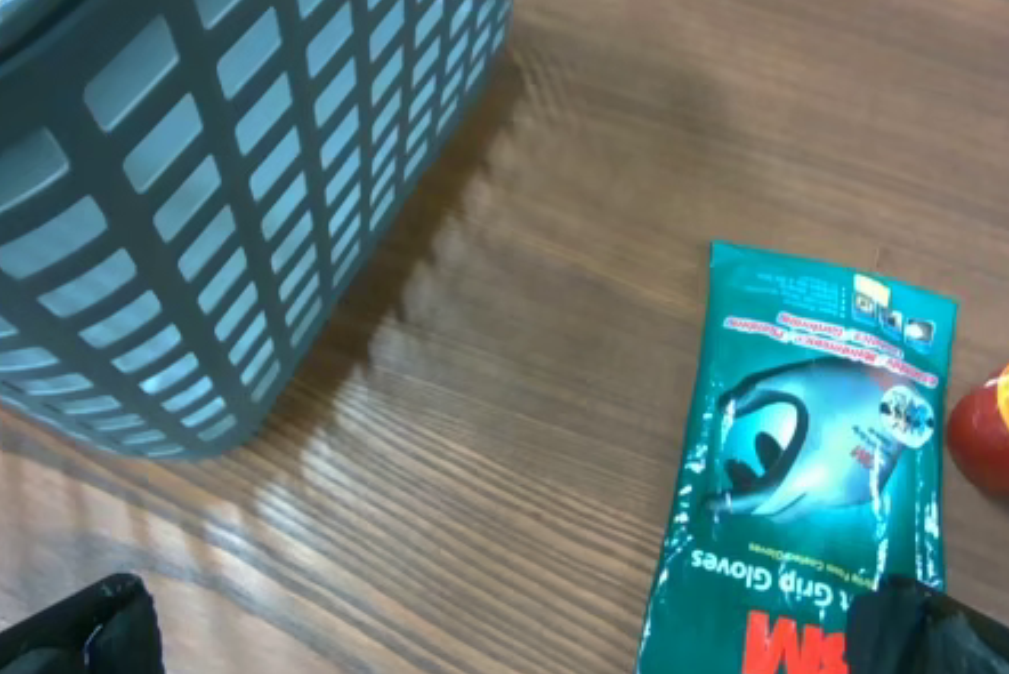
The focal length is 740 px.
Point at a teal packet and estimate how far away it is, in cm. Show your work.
Pixel: (804, 508)
Edges: (673, 501), (940, 550)
Span in the image = sqrt((940 - 673)^2 + (550 - 501)^2) = 271 px
Real span: about 12.9 cm
Distance = focal length * real span / span in the image = 740 * 12.9 / 271 = 35.2 cm
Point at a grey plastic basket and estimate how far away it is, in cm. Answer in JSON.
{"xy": [106, 204], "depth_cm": 17.2}
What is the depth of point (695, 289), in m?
0.428
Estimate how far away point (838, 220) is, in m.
0.458
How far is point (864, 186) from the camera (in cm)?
47.2
